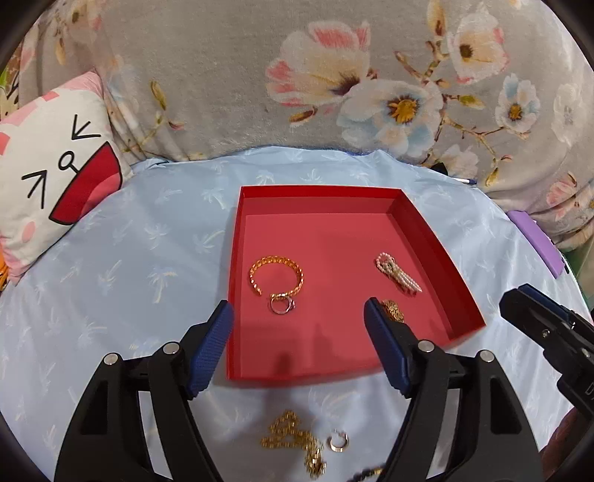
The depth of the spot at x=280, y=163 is 41.1 centimetres.
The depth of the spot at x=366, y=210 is 34.3 centimetres.
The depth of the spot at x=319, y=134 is 42.1 centimetres.
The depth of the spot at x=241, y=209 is 28.1 centimetres.
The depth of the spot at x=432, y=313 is 22.3 centimetres.
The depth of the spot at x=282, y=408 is 15.0 centimetres.
